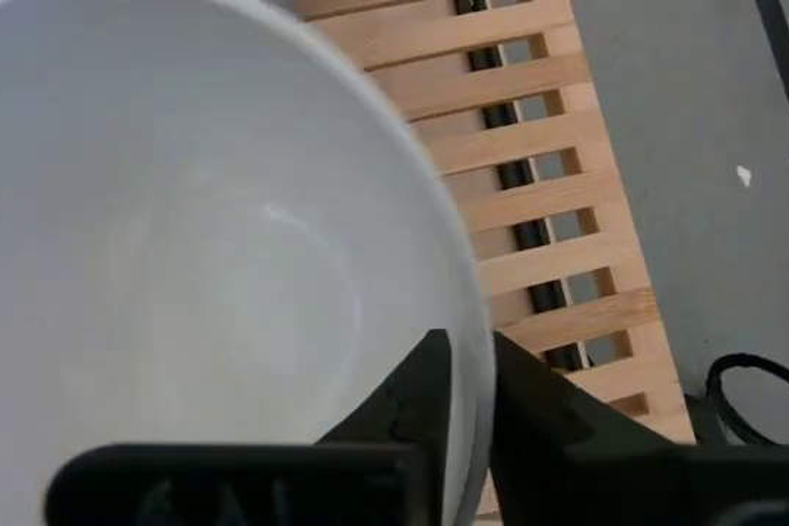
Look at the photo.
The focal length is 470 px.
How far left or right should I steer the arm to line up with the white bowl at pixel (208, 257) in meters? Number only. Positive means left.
0.073
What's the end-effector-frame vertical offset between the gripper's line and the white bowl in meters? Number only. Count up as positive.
0.007
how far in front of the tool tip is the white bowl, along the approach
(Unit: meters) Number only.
0.040
